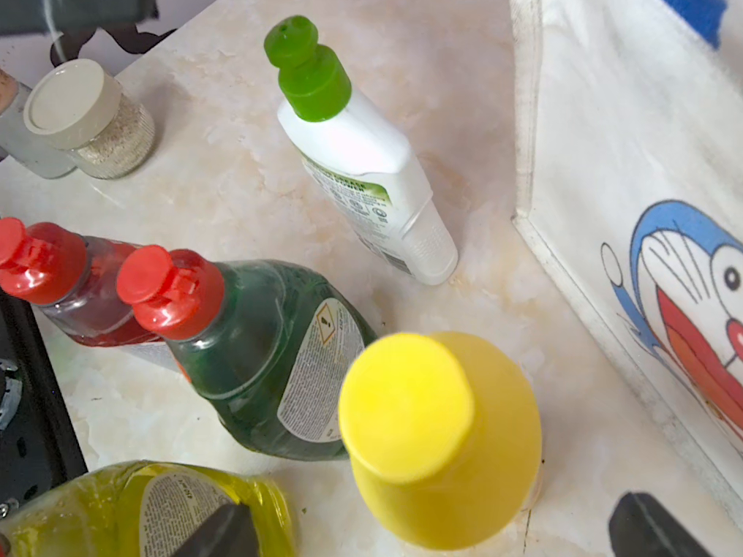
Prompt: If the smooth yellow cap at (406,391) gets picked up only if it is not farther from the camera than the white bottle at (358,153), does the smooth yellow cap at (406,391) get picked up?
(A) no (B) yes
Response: B

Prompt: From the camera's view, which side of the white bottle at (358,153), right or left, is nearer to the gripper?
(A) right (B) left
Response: A

